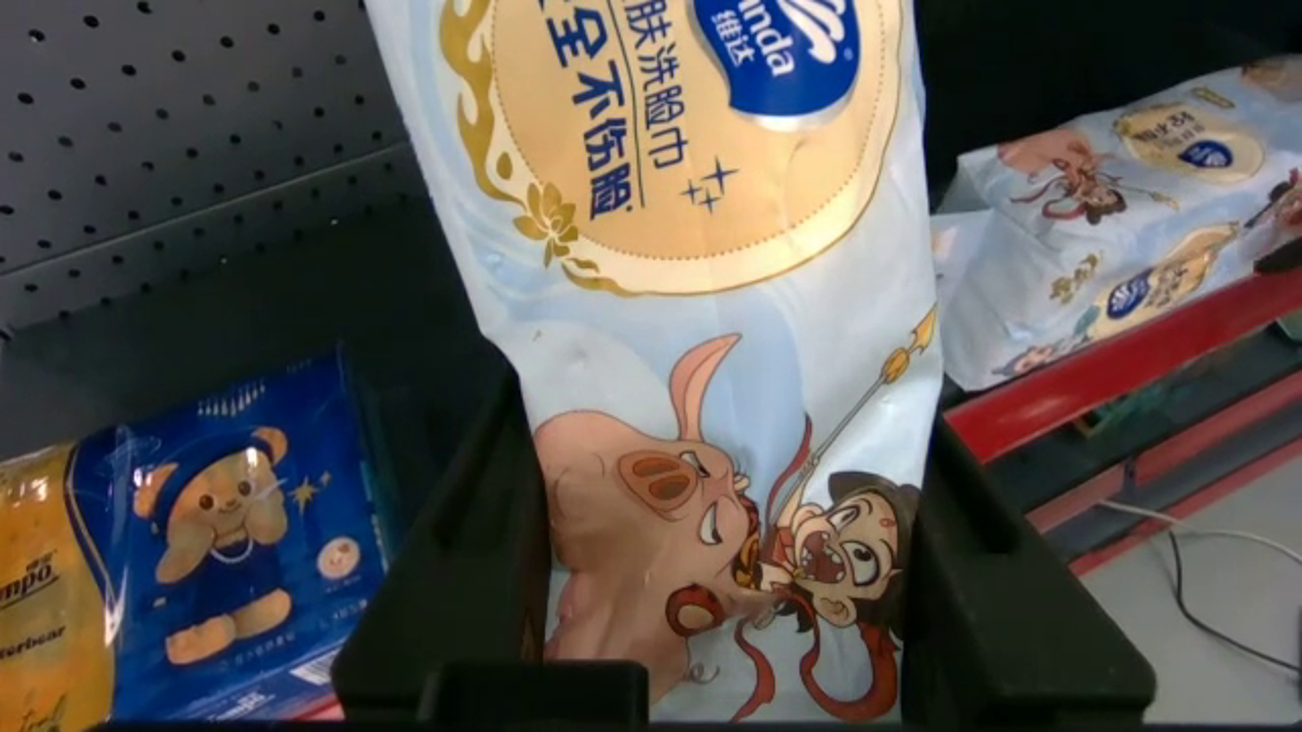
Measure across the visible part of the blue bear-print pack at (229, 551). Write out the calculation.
Real size ≈ 11.3 cm
Endpoints: (97, 578), (376, 522)
Apparent size = sqrt((376 - 97)^2 + (578 - 522)^2) = 285 px
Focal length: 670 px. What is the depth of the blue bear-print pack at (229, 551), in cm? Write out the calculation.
Depth = focal length * real size / apparent size = 670 * 11.3 / 285 = 26.6 cm
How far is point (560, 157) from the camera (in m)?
0.09
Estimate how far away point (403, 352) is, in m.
0.39
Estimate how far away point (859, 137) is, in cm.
8.8
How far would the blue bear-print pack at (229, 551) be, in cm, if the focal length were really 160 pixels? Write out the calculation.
Depth = focal length * real size / apparent size = 160 * 11.3 / 285 = 6.3 cm
